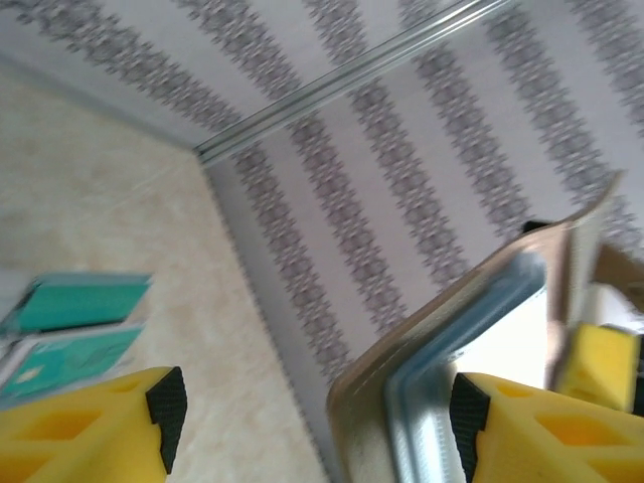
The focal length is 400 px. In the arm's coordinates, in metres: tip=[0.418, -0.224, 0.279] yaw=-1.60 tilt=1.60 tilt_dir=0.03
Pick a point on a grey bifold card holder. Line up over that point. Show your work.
Grey bifold card holder: at (574, 252)
Spot straight below the gripper: (318, 389)
Gap right in the image ≈ 0.027 m
Gap up in the image ≈ 0.047 m
Image right, in the arm's axes = (cos(yaw), sin(yaw)) = (cos(-1.60), sin(-1.60)) = (-0.029, -1.000)
Image up, in the arm's axes = (-sin(yaw), cos(yaw)) = (1.000, -0.029)
Move = gap right × image right + gap up × image up = 0.027 × (-0.029, -1.000) + 0.047 × (1.000, -0.029) = (0.046, -0.028) m
Target = tip + move = (0.418, -0.224) + (0.046, -0.028) = (0.464, -0.252) m
Length of the move = √(0.046² + (-0.028)²) = 0.054 m
Lined up before the move (within 0.02 m)? 0.054 ≥ 0.02, so no
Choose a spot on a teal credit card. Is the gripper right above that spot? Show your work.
Teal credit card: at (56, 361)
Spot straight below the gripper: (318, 389)
Gap right in the image ≈ 0.005 m, after correcting for the viewing angle (in raw pixels, the point is left of the landing spot)
Gap up in the image ≈ 0.115 m
Image right, in the arm's axes = (cos(yaw), sin(yaw)) = (cos(-1.60), sin(-1.60)) = (-0.029, -1.000)
Image up, in the arm's axes = (-sin(yaw), cos(yaw)) = (1.000, -0.029)
Move = gap right × image right + gap up × image up = 0.005 × (-0.029, -1.000) + 0.115 × (1.000, -0.029) = (0.115, -0.008) m
Target = tip + move = (0.418, -0.224) + (0.115, -0.008) = (0.533, -0.232) m
Length of the move = √(0.115² + (-0.008)²) = 0.115 m
Lined up (within 0.02 m)? 0.115 ≥ 0.02, so no
